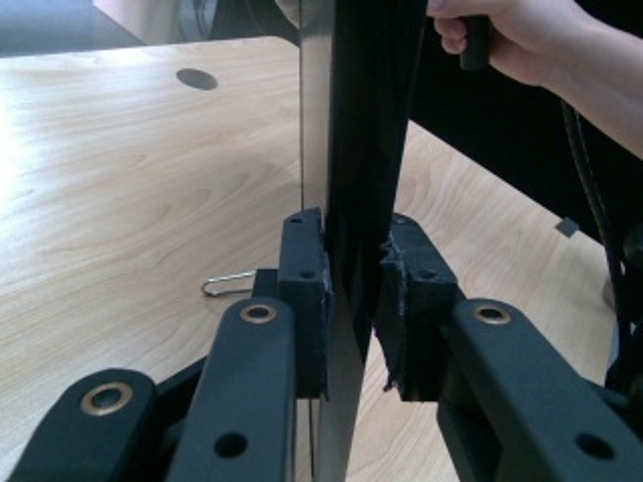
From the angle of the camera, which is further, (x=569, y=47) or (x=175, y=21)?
(x=175, y=21)

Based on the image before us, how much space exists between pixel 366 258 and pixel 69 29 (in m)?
2.090

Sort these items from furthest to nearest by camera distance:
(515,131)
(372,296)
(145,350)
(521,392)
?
1. (515,131)
2. (145,350)
3. (372,296)
4. (521,392)

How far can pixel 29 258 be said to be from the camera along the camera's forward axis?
0.264 metres

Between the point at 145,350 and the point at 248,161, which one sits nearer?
the point at 145,350

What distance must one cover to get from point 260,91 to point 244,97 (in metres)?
0.034

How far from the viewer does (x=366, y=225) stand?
8.8cm

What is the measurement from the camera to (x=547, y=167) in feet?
2.467

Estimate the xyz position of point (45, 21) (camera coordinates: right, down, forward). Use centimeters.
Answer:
(-109.4, -87.0, 166.7)

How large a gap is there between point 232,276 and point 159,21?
1863 mm

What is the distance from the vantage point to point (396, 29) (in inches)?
2.72

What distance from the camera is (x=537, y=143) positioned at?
2.464ft

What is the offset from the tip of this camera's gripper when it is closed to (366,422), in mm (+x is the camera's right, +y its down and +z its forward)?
(22, 109, 156)

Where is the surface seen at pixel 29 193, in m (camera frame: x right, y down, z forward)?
(-0.208, -0.034, 0.300)

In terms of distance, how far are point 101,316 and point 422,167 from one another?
40.9 cm

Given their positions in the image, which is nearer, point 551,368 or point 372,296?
point 551,368

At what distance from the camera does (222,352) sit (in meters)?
0.065

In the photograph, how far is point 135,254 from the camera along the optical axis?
29.6cm

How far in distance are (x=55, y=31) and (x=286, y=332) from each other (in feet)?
6.755

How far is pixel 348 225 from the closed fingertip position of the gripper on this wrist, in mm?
24

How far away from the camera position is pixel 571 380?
60 mm

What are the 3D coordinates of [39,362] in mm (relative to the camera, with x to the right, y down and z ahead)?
(-150, 65, 224)

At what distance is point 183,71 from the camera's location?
0.511 m

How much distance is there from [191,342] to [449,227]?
0.302 m

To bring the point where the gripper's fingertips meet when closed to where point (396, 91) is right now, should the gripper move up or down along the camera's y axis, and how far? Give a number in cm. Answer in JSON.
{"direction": "up", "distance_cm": 2.7}

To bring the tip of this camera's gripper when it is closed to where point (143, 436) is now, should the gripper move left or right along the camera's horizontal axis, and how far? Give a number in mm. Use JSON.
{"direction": "left", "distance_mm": 28}

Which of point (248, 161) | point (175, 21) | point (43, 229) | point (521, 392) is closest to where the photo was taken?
point (521, 392)
